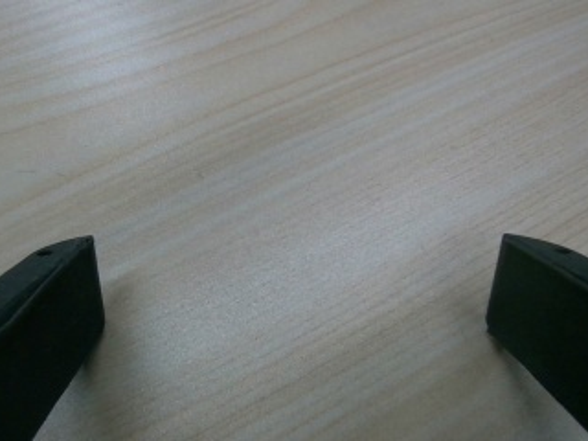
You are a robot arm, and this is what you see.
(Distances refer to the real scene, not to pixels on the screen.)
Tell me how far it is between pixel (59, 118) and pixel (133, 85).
30 mm
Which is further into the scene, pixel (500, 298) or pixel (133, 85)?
Pixel (133, 85)
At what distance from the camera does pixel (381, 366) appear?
116 mm
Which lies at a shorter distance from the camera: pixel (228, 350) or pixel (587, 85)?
Pixel (228, 350)
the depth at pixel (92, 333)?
86 mm
